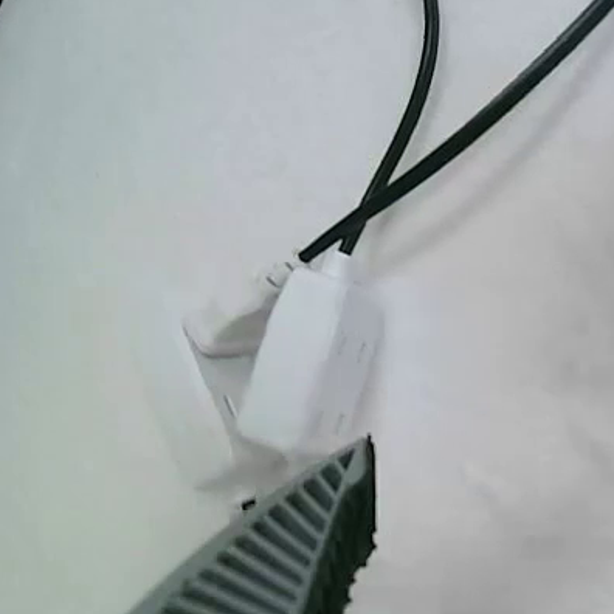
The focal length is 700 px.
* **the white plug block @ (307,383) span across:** 32 mm.
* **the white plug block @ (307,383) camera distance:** 198 mm.
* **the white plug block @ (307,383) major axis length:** 61 mm.
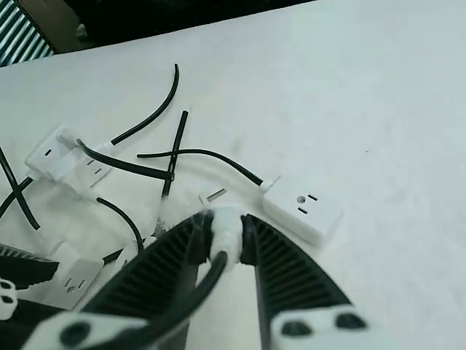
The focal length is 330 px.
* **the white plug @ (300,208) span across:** 31 mm.
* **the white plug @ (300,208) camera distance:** 213 mm.
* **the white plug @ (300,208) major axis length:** 58 mm.
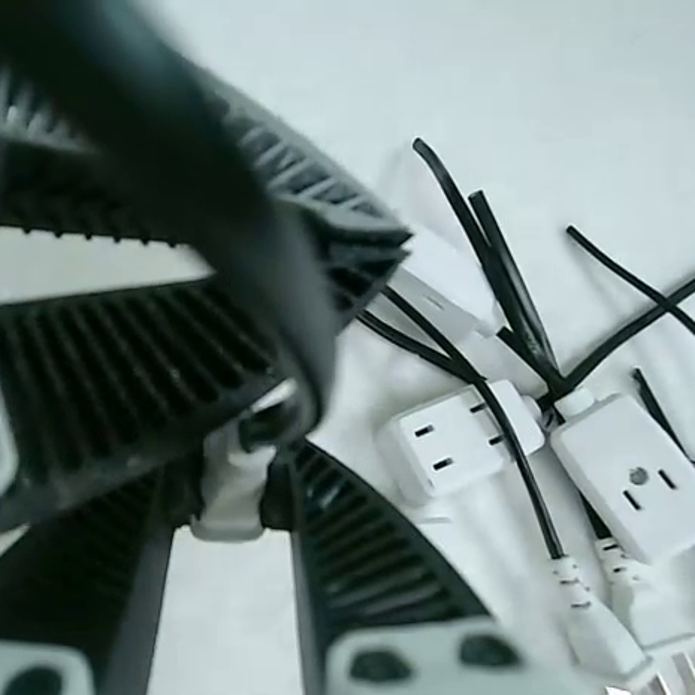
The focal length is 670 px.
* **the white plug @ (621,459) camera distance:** 218 mm.
